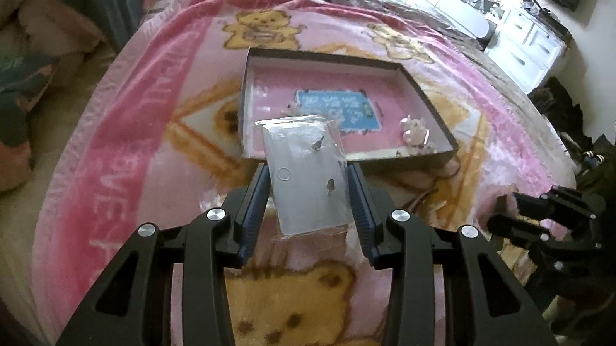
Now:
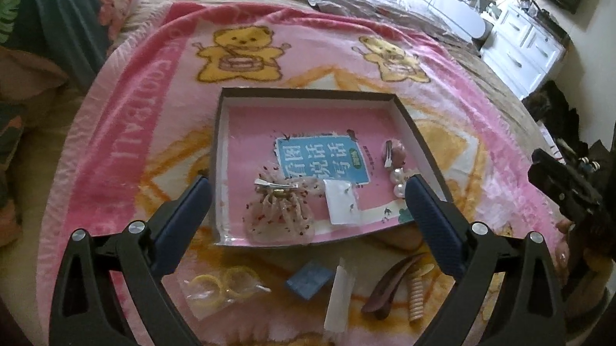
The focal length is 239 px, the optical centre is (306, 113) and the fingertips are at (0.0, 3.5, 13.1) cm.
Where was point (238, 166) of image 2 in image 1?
[262, 109]
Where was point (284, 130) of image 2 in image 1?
[303, 85]
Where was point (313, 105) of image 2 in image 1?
[329, 69]
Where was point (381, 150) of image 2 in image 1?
[390, 106]
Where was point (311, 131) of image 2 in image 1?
[327, 88]
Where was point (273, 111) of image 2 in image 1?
[294, 71]
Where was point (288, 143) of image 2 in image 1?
[307, 95]
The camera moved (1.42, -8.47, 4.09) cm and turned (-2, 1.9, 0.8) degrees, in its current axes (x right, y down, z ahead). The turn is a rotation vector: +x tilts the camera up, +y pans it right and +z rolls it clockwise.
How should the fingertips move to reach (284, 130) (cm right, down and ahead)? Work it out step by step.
In image 1: (303, 85)
Lens distortion: small
Without the rotation = (303, 85) rotated by (2, -1.9, -0.8) degrees = (295, 77)
Parallax in y = 77 - 130 = -53 px
Pixels from centre = 77 - 113 = -36 px
Depth = (focal length * move down - pixels from centre * move ahead) / parallax = (239 * (-8.47) - (-36) * 4.09) / (-53) = (-2024.33 - (-147.24)) / (-53) = -1877.09 / (-53) = 35.4 cm
Right of the camera: about -3.4 cm
Down from the camera: about 2.6 cm
From the fingertips = (right, down, depth) - fingertips = (-3.4, 2.6, 35.4) - (0.0, 3.5, 13.1) = (-3.4, -0.9, 22.3) cm
Between the fingers? no
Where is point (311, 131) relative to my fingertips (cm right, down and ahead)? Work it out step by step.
In image 1: (327, 88)
Lens distortion: small
Without the rotation = (327, 88) rotated by (2, -1.9, -0.8) degrees = (319, 79)
Parallax in y = 79 - 131 = -52 px
Pixels from centre = 79 - 113 = -34 px
Depth = (focal length * move down - pixels from centre * move ahead) / parallax = (239 * (-8.47) - (-34) * 4.09) / (-52) = (-2024.33 - (-139.06)) / (-52) = -1885.27 / (-52) = 36.3 cm
Right of the camera = (x - centre x) * depth / focal length = (311 - 306) * 36.3 / 239 = 0.8 cm
Down from the camera = (y - centre y) * depth / focal length = (131 - 113) * 36.3 / 239 = 2.7 cm
From the fingertips = (right, down, depth) - fingertips = (0.8, 2.7, 36.3) - (0.0, 3.5, 13.1) = (0.8, -0.8, 23.2) cm
Between the fingers? no
